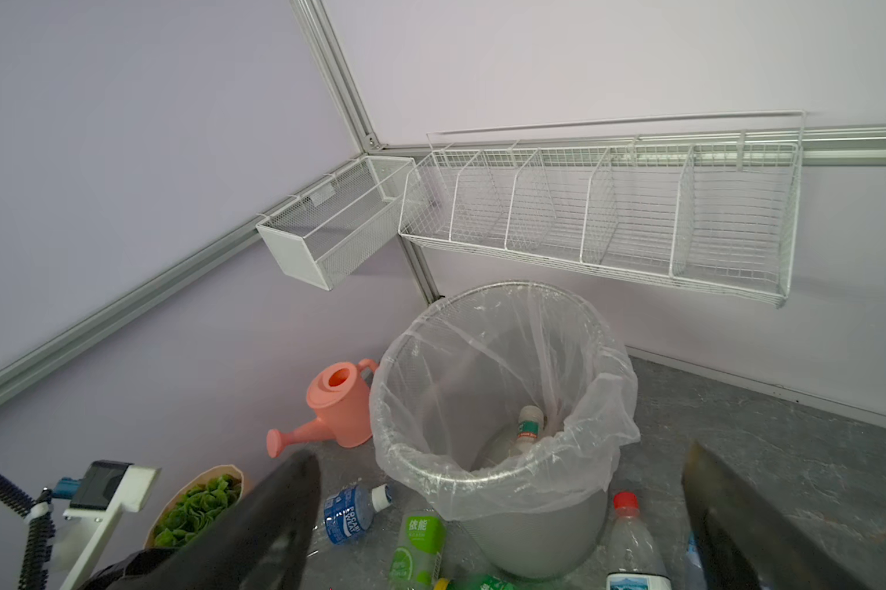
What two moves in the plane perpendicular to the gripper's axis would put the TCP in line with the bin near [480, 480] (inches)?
Go 0.7 in to the left and 9.1 in down.

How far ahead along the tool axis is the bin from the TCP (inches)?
6.2 in from the fingertips.

